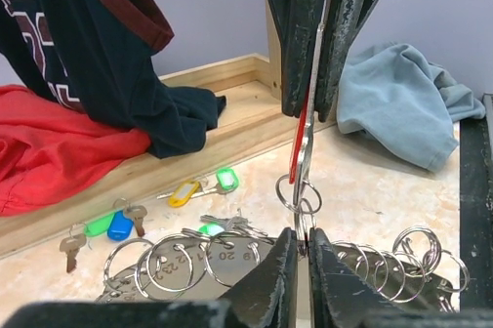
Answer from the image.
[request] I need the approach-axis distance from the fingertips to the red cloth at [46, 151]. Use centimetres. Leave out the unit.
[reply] 18
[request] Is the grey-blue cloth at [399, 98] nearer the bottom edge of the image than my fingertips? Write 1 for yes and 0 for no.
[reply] 0
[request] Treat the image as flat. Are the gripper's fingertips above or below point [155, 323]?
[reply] above
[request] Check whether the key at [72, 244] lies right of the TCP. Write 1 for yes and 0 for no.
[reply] 0
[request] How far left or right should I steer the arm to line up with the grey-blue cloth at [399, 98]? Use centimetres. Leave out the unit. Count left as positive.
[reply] -13
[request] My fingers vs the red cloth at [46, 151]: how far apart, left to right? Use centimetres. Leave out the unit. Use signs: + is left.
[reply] 25
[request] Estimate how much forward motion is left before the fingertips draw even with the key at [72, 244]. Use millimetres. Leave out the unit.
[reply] 122
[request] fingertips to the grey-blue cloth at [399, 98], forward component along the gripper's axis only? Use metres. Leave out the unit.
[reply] 0.35
